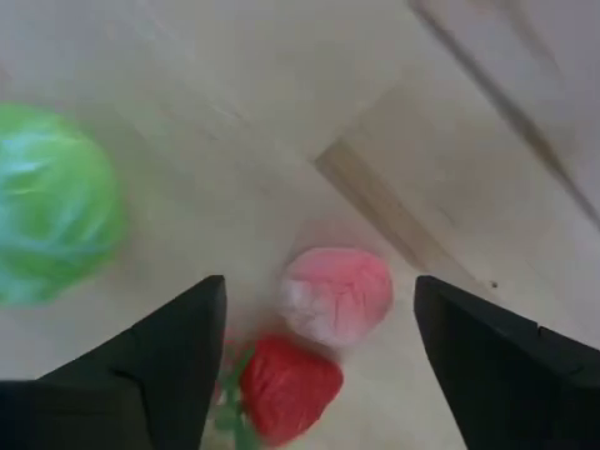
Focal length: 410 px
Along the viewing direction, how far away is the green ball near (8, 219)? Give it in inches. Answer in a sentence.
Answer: It's 3.4 inches away.
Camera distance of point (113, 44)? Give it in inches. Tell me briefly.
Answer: Around 4.3 inches.
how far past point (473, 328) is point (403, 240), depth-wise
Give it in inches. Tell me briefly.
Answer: Something like 1.5 inches.
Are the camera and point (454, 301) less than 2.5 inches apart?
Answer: No
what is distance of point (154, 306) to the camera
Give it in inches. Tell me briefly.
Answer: Around 5.6 inches.
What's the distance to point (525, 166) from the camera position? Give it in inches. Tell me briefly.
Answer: 4.2 inches.
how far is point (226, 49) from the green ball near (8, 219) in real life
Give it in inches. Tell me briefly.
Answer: Estimated: 2.6 inches.
